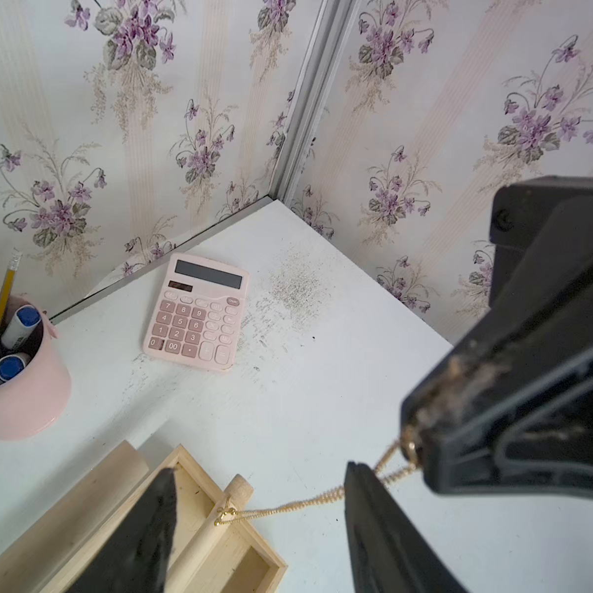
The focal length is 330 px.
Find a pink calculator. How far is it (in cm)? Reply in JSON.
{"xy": [194, 326], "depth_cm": 45.1}
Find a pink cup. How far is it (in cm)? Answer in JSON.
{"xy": [13, 410], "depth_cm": 29.8}
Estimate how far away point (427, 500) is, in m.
0.416
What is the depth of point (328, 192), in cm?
67.0
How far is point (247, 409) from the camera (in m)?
0.424
